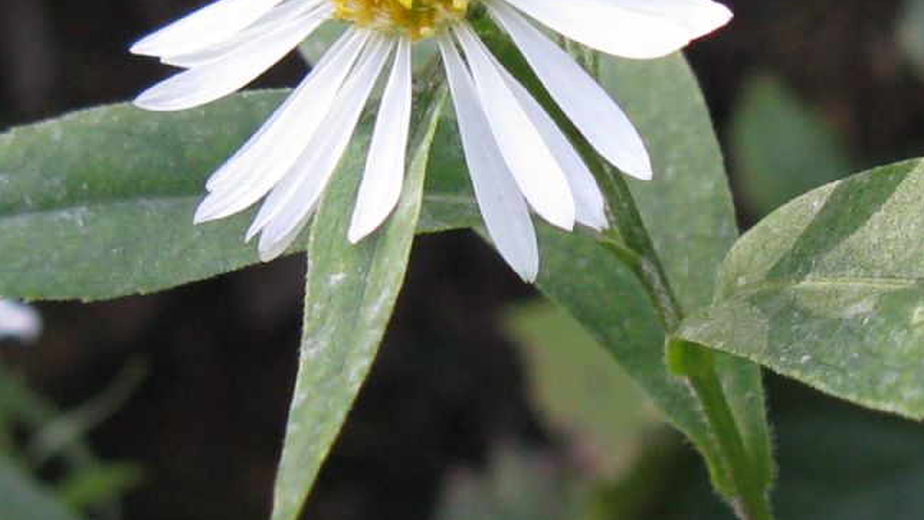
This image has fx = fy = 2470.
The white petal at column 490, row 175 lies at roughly 10.4 centimeters from the camera.
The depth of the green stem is 11.2 centimeters.
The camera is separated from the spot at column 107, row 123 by 10.9 centimeters.
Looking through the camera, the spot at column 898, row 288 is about 9.8 centimeters away.
